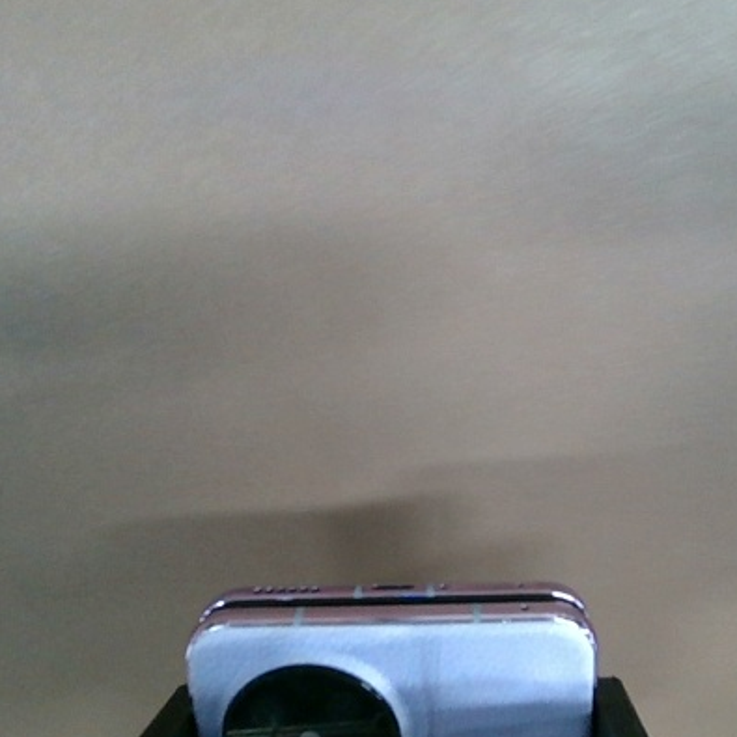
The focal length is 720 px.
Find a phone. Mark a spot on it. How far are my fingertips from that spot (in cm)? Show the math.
Where the fingertips would meet: pixel (401, 700), depth ~ 16.4 cm
Phone: pixel (392, 736), depth ~ 12.5 cm
Ahead = object depth - fingertip depth = 12.5 - 16.4 = -3.9 cm
Right of the fingertips ~ 0.1 cm
Down from the fingertips ~ -0.8 cm
Total distance = sqrt(ahead**2 + right**2 + down**2) = sqrt((-3.9)**2 + 0.1**2 + (-0.8)**2) = 4.0 cm
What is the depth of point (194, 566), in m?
0.204
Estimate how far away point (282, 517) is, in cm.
20.1
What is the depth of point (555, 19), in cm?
16.6
